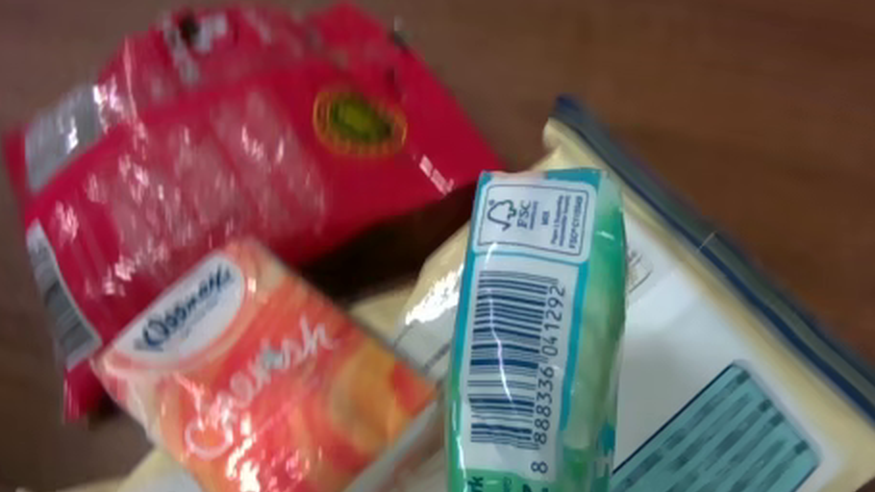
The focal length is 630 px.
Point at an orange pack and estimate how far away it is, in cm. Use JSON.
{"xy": [262, 389], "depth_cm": 14.7}
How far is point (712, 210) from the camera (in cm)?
20.3
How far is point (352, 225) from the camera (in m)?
0.187
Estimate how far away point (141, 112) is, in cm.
18.3
